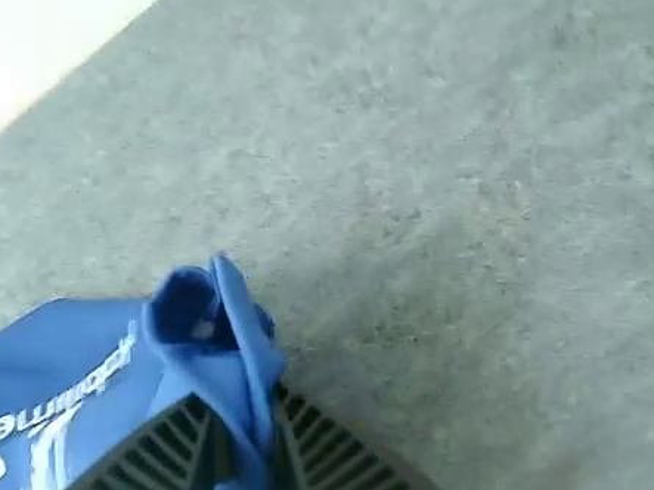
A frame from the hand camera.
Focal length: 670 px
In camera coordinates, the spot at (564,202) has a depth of 0.353m.
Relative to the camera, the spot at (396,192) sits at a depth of 0.380m.
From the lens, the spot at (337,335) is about 0.347m away.
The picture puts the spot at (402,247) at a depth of 0.362m.
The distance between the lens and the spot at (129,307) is 0.344m.
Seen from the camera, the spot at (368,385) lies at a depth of 0.330m.
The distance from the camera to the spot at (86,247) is 0.415m.
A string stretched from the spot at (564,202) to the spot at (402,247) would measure 0.085m.
